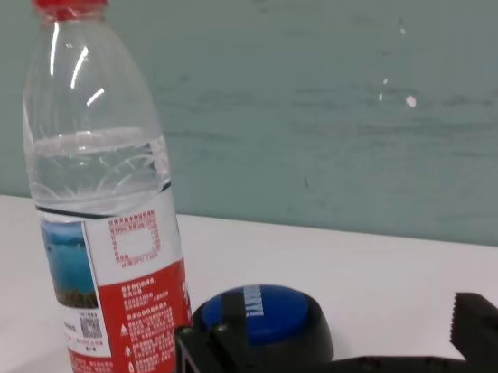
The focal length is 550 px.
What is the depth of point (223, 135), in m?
0.600
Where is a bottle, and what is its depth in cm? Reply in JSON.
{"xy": [95, 149], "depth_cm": 23.2}
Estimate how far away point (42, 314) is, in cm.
44.1
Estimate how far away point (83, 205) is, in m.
0.233
